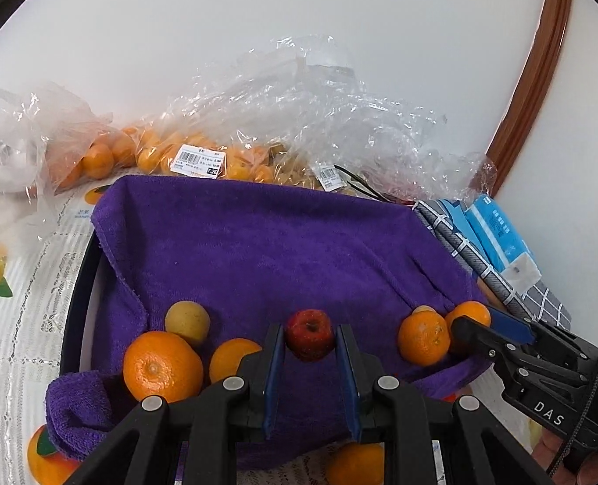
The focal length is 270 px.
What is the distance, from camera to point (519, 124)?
445 mm

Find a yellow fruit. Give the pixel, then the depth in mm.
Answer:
(187, 322), 130 mm

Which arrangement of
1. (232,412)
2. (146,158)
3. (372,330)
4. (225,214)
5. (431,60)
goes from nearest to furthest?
(232,412) → (372,330) → (225,214) → (146,158) → (431,60)

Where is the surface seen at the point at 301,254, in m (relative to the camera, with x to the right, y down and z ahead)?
(0.002, 0.011, 0.238)

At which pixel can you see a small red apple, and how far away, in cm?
(309, 339), 10.7 cm

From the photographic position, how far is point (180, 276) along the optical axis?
178 mm

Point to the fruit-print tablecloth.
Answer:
(11, 319)

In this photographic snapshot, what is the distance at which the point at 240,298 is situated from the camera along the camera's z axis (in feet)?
0.59

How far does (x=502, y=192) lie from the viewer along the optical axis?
0.54 meters

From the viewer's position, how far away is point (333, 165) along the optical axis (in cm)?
33.7

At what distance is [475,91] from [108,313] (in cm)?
67.4

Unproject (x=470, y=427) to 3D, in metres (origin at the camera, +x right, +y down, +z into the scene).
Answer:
(0.045, 0.048, 0.048)

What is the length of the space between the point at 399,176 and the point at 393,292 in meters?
0.23

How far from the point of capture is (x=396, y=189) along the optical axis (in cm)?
36.9

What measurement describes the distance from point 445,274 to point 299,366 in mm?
188

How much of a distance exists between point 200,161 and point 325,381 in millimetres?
249

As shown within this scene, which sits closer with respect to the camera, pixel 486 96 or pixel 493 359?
pixel 493 359

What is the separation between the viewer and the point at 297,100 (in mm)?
338

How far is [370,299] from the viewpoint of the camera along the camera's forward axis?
219 mm

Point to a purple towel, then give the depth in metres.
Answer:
[270, 257], 0.222 metres

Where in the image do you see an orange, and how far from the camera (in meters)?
(162,367), 0.099 meters

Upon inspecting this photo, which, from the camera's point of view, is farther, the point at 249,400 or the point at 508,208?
the point at 508,208
